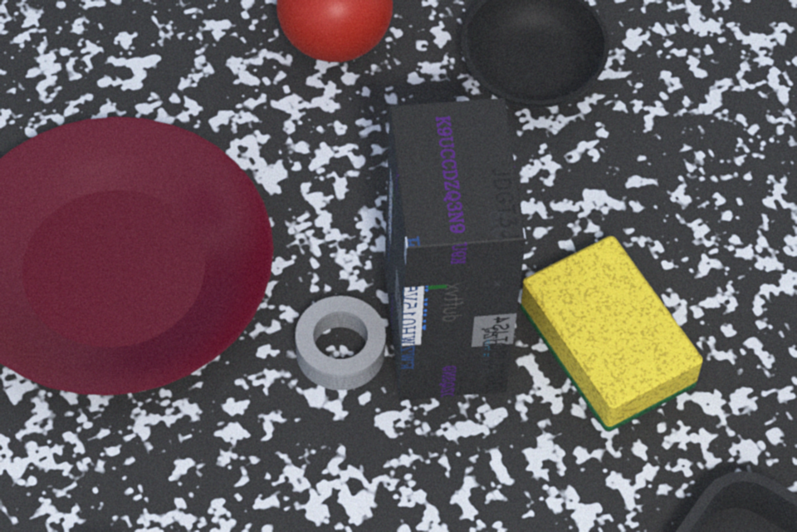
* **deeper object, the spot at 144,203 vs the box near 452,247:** The spot at 144,203.
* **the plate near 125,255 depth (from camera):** 1.5m.
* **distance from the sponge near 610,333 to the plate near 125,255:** 0.3m.
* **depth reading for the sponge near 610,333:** 1.4m.
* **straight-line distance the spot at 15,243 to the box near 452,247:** 0.3m.
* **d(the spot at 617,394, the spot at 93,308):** 0.3m.
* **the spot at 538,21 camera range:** 1.5m.
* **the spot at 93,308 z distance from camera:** 1.4m.
